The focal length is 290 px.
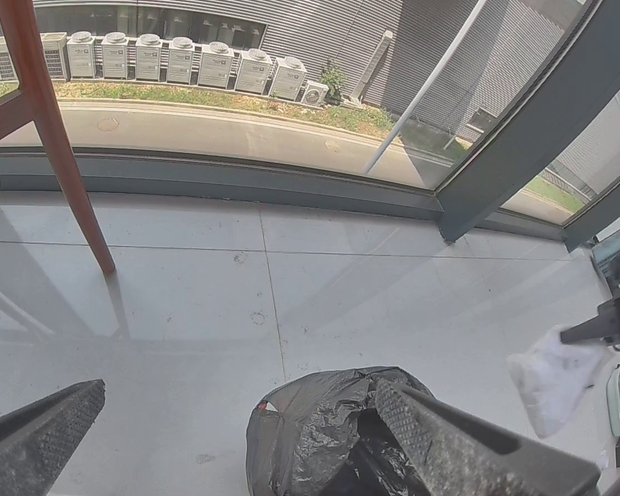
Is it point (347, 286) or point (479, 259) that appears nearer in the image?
point (347, 286)

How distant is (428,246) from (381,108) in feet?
1.496

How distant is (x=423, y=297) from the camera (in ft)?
2.559

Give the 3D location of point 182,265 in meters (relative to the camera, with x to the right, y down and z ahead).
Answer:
(-0.245, 0.034, 0.521)

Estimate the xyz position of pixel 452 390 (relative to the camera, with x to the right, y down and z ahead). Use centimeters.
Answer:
(37.2, 34.7, 67.5)

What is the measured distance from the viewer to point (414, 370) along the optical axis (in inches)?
25.77

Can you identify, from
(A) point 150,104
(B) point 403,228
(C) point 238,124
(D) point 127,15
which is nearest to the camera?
(D) point 127,15

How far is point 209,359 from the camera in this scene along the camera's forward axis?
1.507ft

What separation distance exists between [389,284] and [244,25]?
647mm

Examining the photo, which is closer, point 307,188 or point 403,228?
point 307,188

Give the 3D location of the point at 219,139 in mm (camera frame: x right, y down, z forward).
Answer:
(-191, -241, 590)

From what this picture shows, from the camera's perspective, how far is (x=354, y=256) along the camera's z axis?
2.415ft

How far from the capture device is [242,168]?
0.651 metres

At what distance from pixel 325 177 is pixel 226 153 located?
26.8 centimetres

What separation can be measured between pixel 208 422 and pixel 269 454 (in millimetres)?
205

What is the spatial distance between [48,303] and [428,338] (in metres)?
0.839

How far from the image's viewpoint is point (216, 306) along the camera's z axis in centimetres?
51.4

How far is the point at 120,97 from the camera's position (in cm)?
42.4

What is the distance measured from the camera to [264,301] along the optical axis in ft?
1.859

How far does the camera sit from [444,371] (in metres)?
0.691

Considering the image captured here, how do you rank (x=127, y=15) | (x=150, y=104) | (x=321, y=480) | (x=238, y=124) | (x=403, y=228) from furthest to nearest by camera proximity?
(x=403, y=228) → (x=238, y=124) → (x=150, y=104) → (x=127, y=15) → (x=321, y=480)

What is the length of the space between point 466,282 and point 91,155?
1.098 metres
